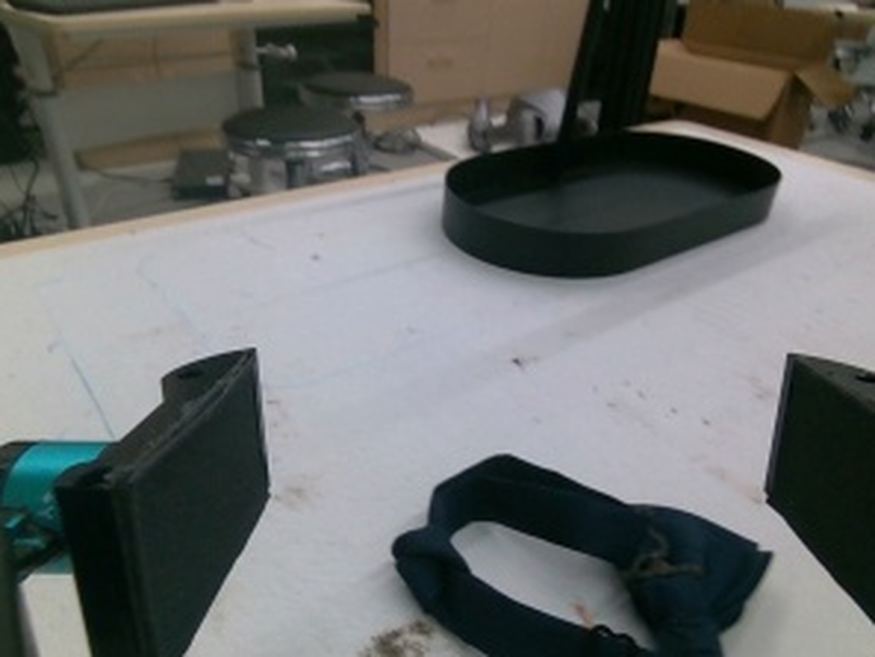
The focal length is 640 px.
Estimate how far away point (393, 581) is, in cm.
20.2
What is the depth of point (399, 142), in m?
2.733
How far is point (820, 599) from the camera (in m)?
0.206
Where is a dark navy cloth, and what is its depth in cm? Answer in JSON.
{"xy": [690, 567], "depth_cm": 19.4}
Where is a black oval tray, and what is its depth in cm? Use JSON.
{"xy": [581, 207], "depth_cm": 49.2}
